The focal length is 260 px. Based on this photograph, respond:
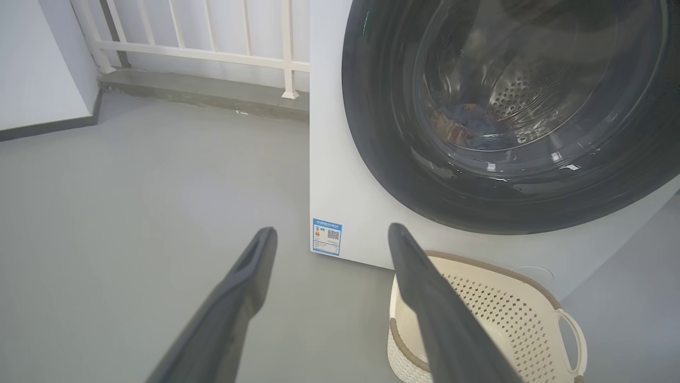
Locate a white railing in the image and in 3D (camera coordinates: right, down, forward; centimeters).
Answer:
[201, 54], at (-68.5, -73.9, 123.2)

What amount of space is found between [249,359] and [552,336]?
1.774 feet

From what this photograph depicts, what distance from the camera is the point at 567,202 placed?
0.391 m

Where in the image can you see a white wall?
(36, 58)

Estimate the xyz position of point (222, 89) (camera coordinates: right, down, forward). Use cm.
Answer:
(-61.1, -59.2, 130.5)

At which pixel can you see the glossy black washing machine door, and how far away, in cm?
(382,132), 39.6 cm

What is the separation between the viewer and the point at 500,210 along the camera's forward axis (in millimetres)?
423

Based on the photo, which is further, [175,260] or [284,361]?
[175,260]

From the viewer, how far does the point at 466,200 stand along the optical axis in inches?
16.94

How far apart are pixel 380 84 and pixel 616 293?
0.843 m

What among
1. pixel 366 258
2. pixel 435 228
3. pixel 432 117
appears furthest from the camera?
pixel 366 258

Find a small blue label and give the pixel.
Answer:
[326, 236]

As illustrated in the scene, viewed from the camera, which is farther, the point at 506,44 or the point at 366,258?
the point at 366,258

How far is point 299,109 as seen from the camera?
1198 mm

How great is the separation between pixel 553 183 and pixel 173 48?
162.4cm

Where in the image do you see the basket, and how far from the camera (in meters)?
[494, 319], 0.553 meters

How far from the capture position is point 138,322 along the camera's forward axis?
50.9 cm

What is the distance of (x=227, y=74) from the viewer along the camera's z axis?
1.356 m

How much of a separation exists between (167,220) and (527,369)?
36.43 inches

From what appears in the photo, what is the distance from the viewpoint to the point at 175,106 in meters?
1.346

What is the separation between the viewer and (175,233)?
0.699 m

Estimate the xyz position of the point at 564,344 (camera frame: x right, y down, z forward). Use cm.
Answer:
(36.4, 22.8, 40.4)
